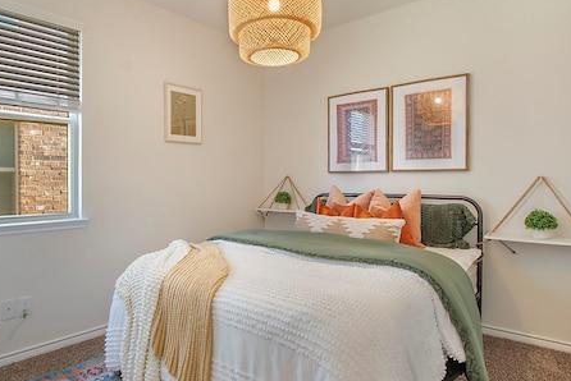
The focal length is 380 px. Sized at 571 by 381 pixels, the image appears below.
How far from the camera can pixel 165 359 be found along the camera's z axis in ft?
5.49

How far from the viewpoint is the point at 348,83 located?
353 centimetres

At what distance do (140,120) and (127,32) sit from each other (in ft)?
2.23

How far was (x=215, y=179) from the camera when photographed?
3.56m

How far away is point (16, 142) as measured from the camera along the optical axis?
2.28 m

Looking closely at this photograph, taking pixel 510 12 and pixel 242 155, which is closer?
pixel 510 12

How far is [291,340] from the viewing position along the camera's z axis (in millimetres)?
1351

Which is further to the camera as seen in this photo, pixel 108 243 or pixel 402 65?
pixel 402 65

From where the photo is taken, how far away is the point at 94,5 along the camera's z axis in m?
2.57

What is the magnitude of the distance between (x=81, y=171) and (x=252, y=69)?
2143mm

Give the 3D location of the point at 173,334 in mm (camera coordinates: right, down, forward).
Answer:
(-506, 643, 1651)

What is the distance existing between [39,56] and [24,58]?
0.29ft

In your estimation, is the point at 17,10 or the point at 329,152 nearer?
the point at 17,10

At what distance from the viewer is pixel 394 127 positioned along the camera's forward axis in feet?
10.7

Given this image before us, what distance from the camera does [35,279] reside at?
2.30 meters

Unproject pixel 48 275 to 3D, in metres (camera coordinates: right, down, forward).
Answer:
(-1.59, 0.57, 2.37)

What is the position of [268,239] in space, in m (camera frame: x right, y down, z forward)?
(-0.12, 0.31, 2.42)

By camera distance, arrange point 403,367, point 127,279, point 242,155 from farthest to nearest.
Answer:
point 242,155 > point 127,279 > point 403,367

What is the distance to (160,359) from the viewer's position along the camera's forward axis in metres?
1.71

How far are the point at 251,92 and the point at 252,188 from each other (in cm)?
102

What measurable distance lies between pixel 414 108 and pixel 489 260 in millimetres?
1281

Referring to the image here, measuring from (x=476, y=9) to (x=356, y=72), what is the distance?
99cm

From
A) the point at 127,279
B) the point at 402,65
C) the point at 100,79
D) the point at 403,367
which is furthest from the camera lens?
the point at 402,65
